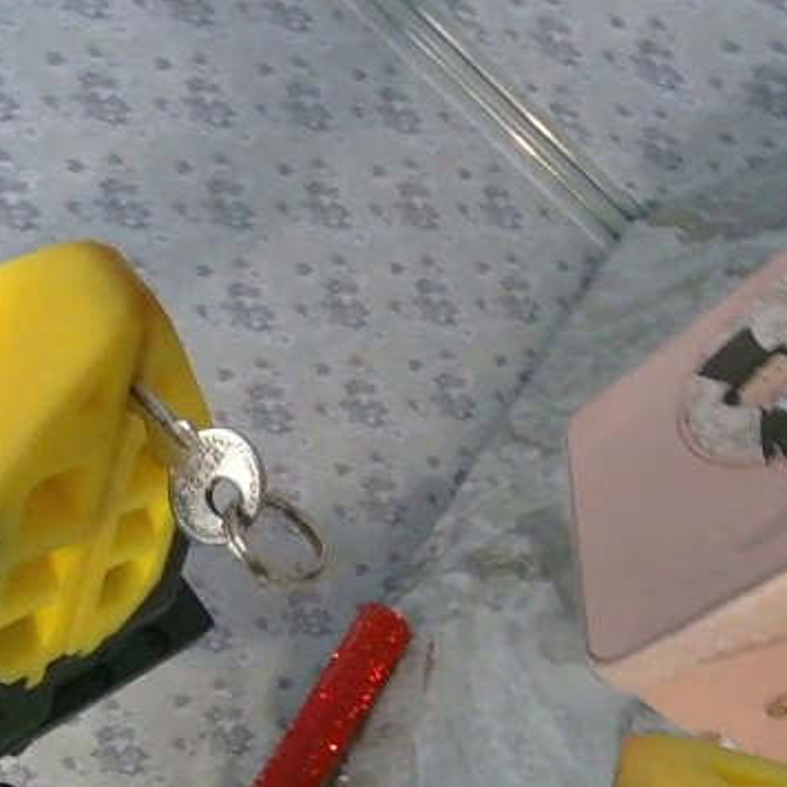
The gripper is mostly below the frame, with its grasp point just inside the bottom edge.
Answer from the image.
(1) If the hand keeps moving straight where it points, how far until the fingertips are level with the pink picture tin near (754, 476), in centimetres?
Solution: 20.3
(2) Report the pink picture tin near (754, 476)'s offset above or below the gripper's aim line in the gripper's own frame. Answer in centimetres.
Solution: down 6.5
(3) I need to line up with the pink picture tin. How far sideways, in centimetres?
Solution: right 16.6
